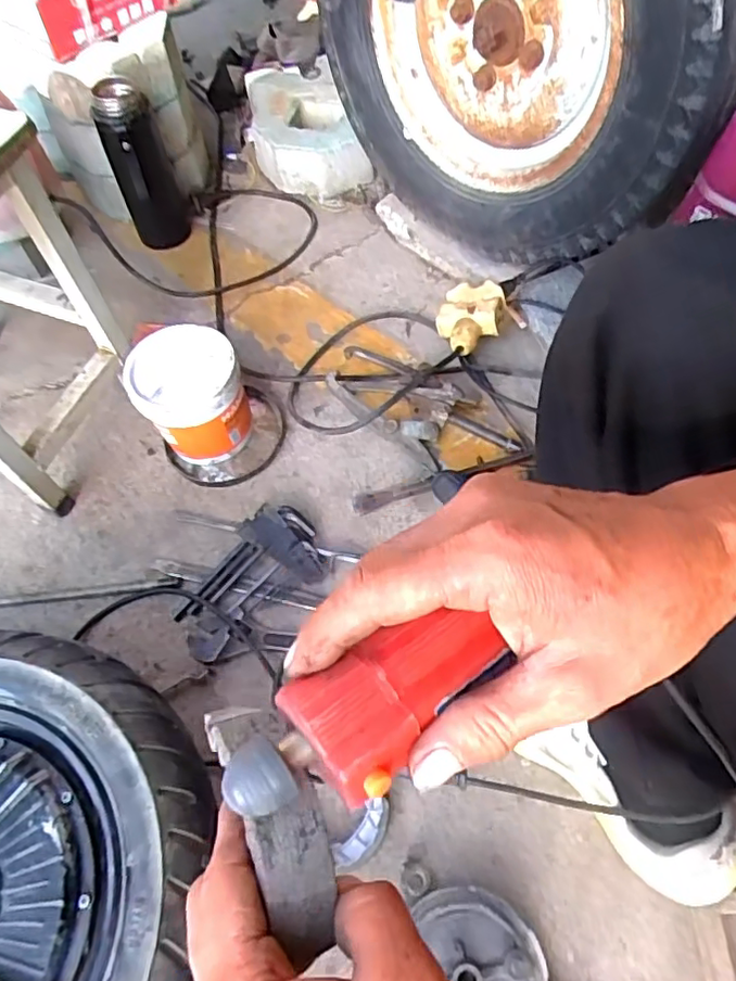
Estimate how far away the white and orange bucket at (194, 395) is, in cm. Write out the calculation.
Endpoints: (190, 323), (191, 464)
Physical span ≈ 16.4 cm
Apparent span = √((191 - 190)² + (464 - 323)²) = 141 px
Focal length ≈ 650 px
Distance = focal length · physical span / apparent span = 650 · 16.4 / 141 = 75.6 cm
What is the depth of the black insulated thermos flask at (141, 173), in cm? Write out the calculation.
Endpoints: (104, 78), (175, 248)
Physical span ≈ 24.9 cm
Apparent span = √((175 - 104)² + (248 - 78)²) = 184 px
Distance = focal length · physical span / apparent span = 650 · 24.9 / 184 = 88.0 cm
